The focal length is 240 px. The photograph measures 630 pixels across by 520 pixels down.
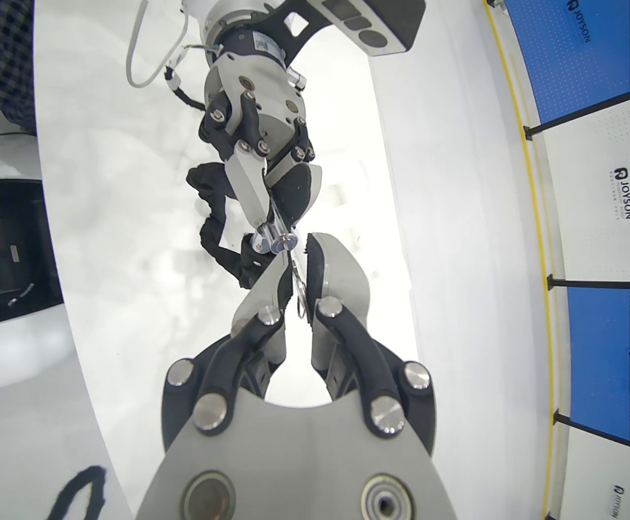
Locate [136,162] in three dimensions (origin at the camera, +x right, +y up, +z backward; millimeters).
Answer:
(-251, 126, -333)

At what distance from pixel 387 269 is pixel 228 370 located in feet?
1.544

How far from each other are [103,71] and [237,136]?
348mm

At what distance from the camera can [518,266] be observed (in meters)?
1.924

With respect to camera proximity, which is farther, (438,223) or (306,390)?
(438,223)

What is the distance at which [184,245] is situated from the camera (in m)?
0.359

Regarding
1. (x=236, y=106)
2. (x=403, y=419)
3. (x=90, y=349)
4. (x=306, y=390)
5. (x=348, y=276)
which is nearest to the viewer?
(x=403, y=419)

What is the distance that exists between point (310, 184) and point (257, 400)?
132mm

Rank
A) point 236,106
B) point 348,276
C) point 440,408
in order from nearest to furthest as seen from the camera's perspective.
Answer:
point 348,276 → point 236,106 → point 440,408

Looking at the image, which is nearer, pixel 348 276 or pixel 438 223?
pixel 348 276

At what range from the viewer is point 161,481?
0.046 metres

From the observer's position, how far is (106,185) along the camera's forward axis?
0.317m

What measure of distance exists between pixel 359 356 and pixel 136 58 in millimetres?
500

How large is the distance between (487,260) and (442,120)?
3.526ft

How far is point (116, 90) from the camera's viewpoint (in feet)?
1.059

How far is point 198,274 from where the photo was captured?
14.41 inches

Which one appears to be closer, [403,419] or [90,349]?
[403,419]

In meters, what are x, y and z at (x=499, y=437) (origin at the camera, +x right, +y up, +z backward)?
(1.556, -1.531, -1.717)

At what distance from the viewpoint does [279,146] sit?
0.188 metres

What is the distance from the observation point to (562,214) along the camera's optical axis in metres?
2.145

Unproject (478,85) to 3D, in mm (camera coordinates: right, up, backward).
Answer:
(1371, 1307, -1765)

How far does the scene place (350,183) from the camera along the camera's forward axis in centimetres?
46.5

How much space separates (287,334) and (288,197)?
1.048 feet
